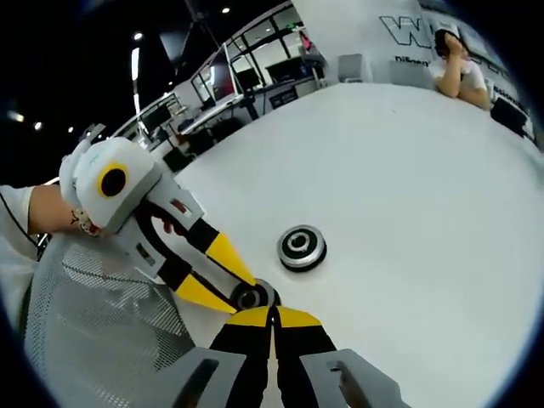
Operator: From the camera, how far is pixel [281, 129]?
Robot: Close to 0.437m.
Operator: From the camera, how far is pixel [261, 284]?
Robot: Close to 0.140m.
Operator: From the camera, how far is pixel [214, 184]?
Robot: Close to 0.342m.
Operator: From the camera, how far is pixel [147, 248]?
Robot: Close to 0.123m.
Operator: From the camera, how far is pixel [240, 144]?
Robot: Close to 0.464m.
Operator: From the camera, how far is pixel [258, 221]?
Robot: Close to 0.221m.
